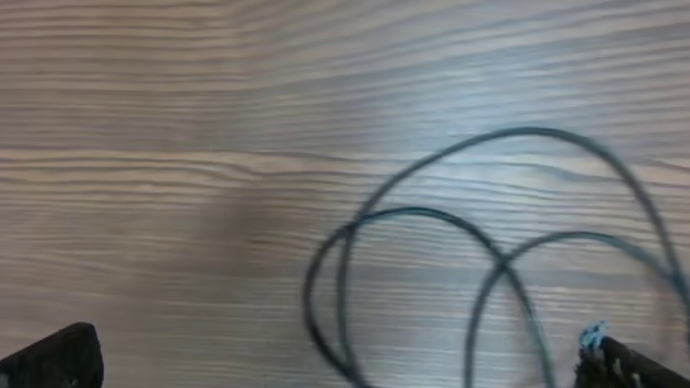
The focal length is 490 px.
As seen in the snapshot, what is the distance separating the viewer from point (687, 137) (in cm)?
30.1

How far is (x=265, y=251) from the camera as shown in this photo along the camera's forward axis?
1.041ft

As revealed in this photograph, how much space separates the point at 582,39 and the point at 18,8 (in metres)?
0.371

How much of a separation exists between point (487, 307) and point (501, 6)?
19.1 cm

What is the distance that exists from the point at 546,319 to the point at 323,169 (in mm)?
170

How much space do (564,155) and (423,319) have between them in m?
0.137

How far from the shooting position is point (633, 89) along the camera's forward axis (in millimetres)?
302

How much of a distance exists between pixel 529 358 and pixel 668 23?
0.748 feet

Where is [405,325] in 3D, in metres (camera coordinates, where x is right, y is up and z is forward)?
(0.038, -0.084, 0.313)

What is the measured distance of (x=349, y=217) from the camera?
1.029ft

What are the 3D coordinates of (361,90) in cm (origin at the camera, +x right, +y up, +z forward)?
(1.1, 6.6, 31.2)

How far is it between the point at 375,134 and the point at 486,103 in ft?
0.240

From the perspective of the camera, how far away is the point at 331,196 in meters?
0.314

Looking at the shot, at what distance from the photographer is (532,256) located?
1.010 ft

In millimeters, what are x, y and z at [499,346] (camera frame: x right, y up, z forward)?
(98, -96, 310)

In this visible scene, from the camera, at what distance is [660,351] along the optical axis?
0.999ft

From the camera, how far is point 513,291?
0.309 m

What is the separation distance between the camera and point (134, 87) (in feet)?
1.052
